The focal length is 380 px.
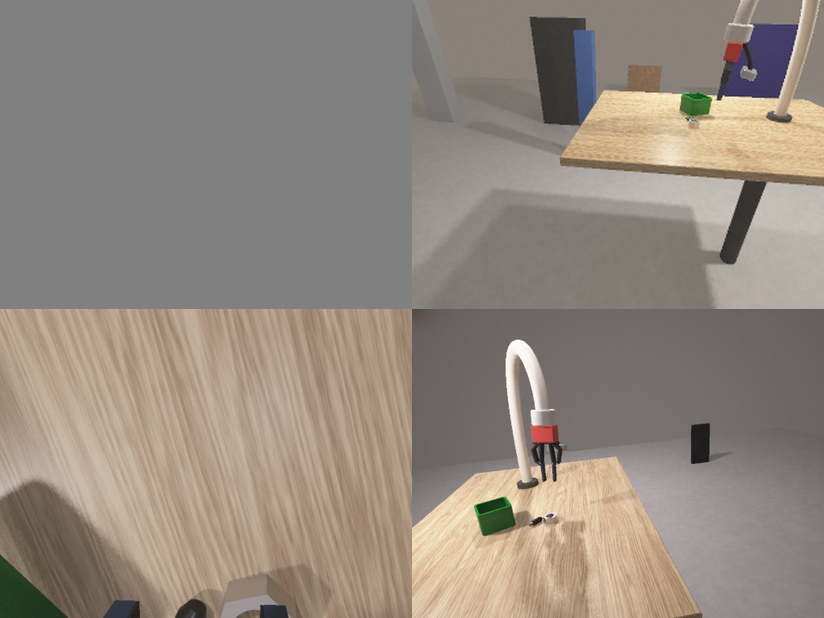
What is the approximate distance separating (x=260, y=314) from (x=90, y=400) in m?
0.096

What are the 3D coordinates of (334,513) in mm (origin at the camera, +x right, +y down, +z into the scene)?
(68, 27, 195)

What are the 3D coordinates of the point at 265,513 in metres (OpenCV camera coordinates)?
(0.032, 0.027, 0.200)

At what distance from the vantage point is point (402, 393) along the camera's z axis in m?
0.175

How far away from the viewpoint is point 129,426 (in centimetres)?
20.0

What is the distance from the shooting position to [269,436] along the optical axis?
0.190m

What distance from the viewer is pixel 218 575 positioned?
21.4cm

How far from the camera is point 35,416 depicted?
0.206 meters

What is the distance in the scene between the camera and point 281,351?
0.179m

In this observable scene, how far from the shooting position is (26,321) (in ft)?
0.639

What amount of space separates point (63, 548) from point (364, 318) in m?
0.202

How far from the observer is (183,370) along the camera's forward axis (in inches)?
7.43

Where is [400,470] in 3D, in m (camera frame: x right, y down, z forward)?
(0.099, 0.004, 0.184)

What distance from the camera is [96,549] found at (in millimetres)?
221
